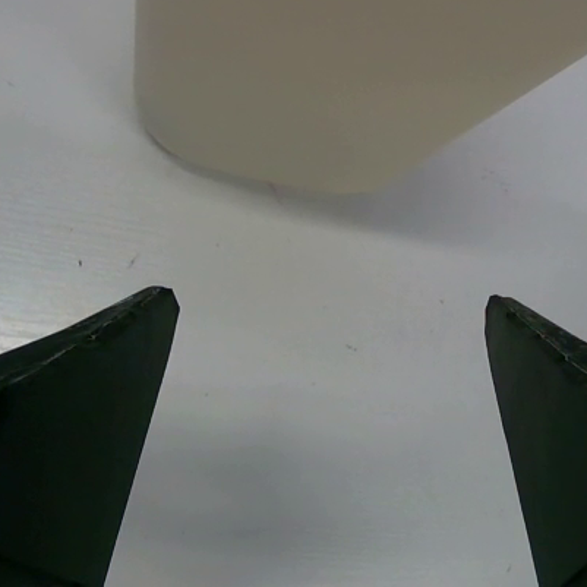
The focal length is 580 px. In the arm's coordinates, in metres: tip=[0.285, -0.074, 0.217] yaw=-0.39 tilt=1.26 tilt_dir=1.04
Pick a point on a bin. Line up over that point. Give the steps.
Bin: at (328, 30)
Going straight down, the gripper lands at: (191, 380)
Error right in the image ~ 0.008 m
Error up in the image ~ 0.109 m
Image right, in the arm's axes = (cos(yaw), sin(yaw)) = (cos(-0.39), sin(-0.39)) = (0.925, -0.380)
Image up, in the arm's axes = (-sin(yaw), cos(yaw)) = (0.380, 0.925)
Move = error right * image right + error up * image up = 0.008 * (0.925, -0.380) + 0.109 * (0.380, 0.925) = (0.049, 0.098) m
Goal = tip + move = (0.285, -0.074) + (0.049, 0.098) = (0.334, 0.024) m
Length of the move = sqrt(0.049**2 + 0.098**2) = 0.110 m
Lined up to begin with (within 0.02 m)? 0.110 >= 0.02, so no
